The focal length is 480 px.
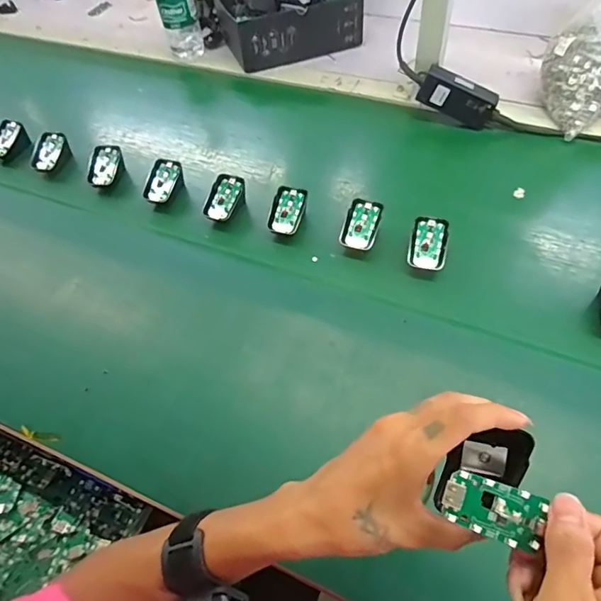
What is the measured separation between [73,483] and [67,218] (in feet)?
1.204

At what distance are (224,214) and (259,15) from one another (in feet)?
1.404

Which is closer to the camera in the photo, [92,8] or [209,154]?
[209,154]

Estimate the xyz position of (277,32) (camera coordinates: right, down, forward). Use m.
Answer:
(-0.041, -0.477, 0.863)

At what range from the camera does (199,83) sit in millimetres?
1005

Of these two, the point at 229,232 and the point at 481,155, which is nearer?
the point at 229,232

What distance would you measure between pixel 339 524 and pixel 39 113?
4.928 feet

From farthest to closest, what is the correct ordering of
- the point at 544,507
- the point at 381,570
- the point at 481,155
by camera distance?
1. the point at 481,155
2. the point at 381,570
3. the point at 544,507

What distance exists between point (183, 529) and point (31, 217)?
552 millimetres

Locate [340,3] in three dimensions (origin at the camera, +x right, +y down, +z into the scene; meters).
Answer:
(0.071, -0.529, 0.864)

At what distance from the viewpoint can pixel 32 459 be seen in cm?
61.0

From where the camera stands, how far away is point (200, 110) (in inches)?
40.77

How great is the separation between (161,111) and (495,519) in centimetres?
102.7

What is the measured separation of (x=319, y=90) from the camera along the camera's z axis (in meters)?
0.871

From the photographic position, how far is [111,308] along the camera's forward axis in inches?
24.39

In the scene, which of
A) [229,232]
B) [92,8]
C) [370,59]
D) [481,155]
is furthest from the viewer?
[92,8]

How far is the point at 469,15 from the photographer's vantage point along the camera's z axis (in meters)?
0.968

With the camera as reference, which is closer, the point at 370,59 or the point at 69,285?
the point at 69,285

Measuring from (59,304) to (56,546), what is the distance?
0.939 ft

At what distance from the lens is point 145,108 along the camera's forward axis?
40.96 inches

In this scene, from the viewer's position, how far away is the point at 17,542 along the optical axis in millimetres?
552

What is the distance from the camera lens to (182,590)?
333 mm

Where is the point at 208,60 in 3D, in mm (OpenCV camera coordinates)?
(-183, -476, 961)
